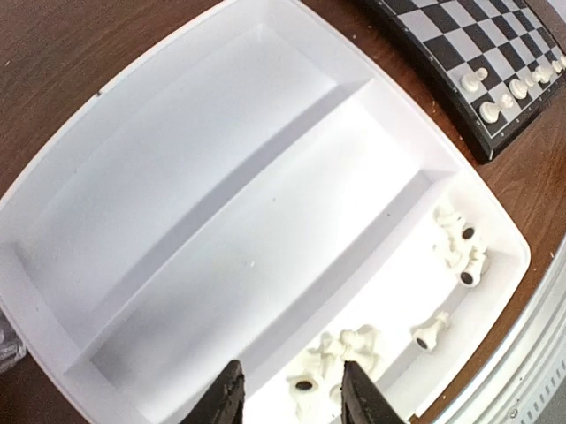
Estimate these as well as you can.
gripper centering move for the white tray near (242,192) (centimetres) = left: 3 and up: 3
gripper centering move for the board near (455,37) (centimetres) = right: 14 and up: 15
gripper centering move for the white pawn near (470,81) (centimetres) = right: 14 and up: 11
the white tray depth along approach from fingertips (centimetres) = 11
